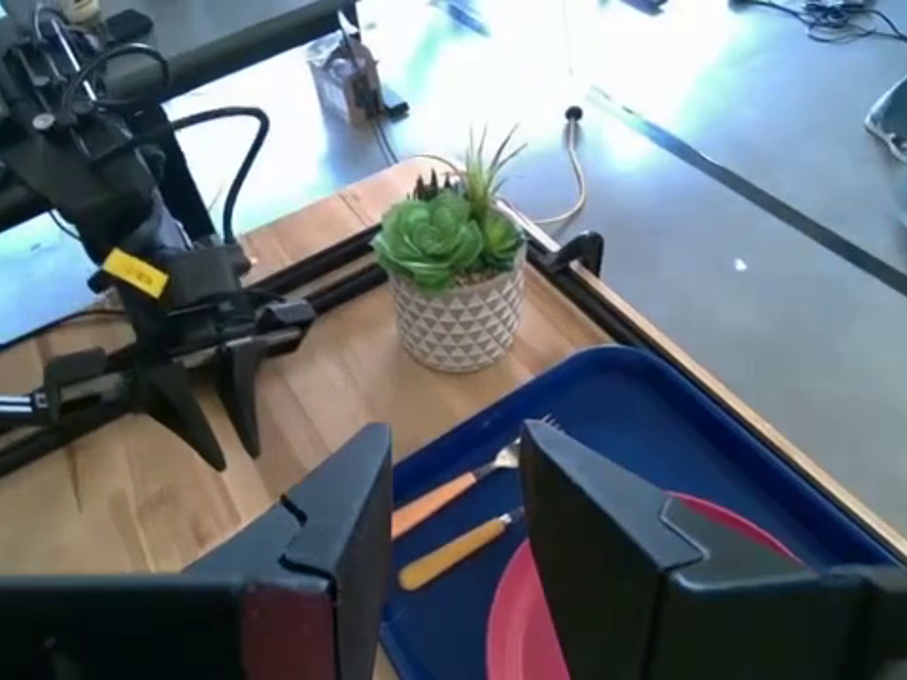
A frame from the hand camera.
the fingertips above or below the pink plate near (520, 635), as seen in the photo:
above
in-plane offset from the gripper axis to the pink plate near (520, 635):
right by 7 cm and down by 31 cm
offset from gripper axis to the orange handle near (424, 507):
right by 1 cm and down by 27 cm
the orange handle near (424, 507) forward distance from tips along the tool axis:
36 cm
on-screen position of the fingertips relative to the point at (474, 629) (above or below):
above
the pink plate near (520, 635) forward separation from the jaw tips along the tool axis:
25 cm
